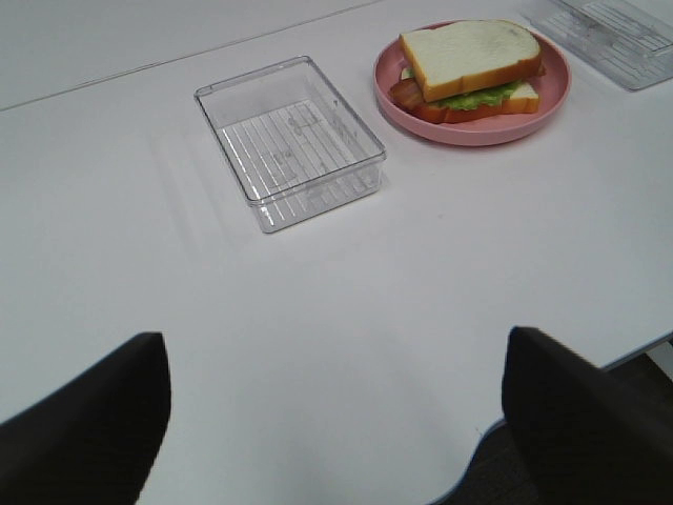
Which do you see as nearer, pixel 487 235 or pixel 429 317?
pixel 429 317

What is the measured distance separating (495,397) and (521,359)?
0.274 metres

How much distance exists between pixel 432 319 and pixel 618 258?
16.5 cm

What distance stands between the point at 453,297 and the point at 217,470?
21.4 centimetres

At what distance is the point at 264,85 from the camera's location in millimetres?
571

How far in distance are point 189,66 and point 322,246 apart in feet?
1.149

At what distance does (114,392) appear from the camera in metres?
0.093

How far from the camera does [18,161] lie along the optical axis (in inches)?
22.25

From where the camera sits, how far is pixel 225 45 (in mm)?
694

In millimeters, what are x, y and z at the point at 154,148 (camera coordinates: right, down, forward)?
(-195, -88, 564)

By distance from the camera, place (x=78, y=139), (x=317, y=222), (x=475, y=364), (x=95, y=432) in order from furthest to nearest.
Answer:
1. (x=78, y=139)
2. (x=317, y=222)
3. (x=475, y=364)
4. (x=95, y=432)

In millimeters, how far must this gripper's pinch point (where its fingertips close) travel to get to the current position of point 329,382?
267

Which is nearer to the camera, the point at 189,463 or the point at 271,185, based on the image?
the point at 189,463

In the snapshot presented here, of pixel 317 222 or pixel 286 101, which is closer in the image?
pixel 317 222

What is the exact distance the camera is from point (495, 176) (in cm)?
50.1

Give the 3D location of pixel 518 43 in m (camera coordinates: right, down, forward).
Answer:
(0.191, -0.193, 0.542)

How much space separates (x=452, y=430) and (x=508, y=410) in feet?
0.823

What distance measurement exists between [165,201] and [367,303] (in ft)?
0.755

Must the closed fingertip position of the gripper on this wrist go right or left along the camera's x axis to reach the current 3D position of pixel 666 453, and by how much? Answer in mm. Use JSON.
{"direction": "right", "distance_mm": 44}

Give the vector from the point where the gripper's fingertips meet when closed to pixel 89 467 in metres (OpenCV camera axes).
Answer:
(-0.040, 0.007, -0.036)

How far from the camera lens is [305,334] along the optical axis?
0.403 meters

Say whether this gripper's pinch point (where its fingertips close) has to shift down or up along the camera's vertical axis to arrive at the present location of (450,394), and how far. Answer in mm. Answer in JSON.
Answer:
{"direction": "down", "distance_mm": 83}

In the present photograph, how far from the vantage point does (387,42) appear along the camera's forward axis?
67.0 centimetres

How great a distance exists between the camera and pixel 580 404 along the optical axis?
0.089 m

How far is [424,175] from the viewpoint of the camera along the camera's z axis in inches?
20.03

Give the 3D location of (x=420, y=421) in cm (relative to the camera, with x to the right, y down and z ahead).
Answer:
(5.8, 13.0, 35.4)

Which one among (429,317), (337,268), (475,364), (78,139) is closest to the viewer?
(475,364)
